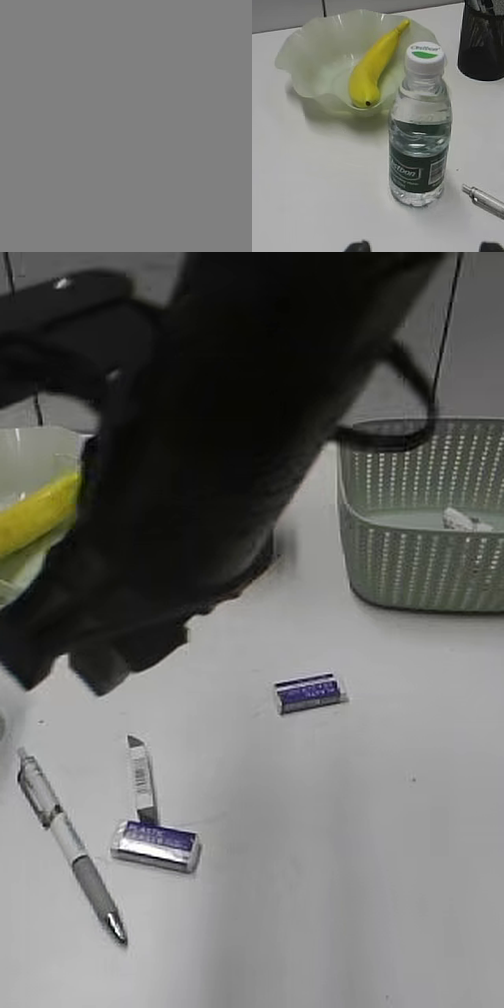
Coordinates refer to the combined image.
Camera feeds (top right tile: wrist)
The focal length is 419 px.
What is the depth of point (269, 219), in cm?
42.1
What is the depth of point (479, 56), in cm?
57.1
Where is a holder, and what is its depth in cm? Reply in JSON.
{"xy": [490, 34], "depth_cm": 54.7}
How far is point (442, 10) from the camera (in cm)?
73.3
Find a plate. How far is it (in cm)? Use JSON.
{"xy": [316, 60], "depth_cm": 58.0}
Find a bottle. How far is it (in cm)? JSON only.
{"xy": [420, 127], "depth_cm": 36.0}
